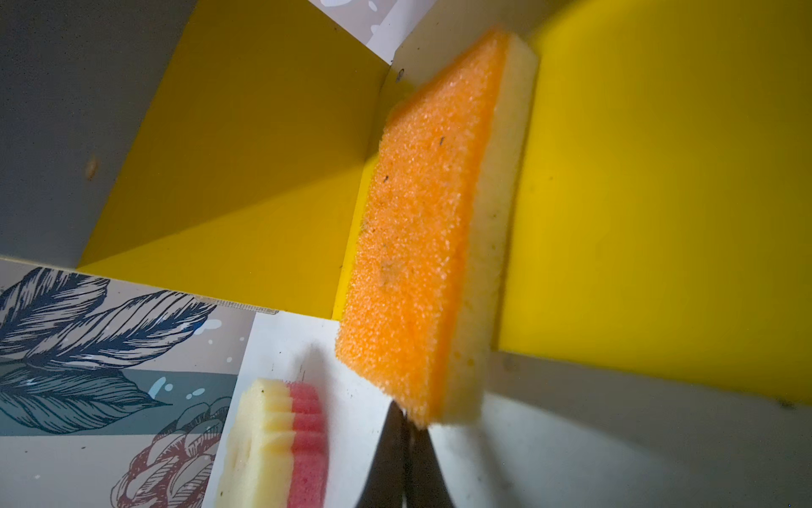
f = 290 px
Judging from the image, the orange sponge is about 11.4 centimeters long.
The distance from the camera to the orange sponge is 8.6 centimeters.
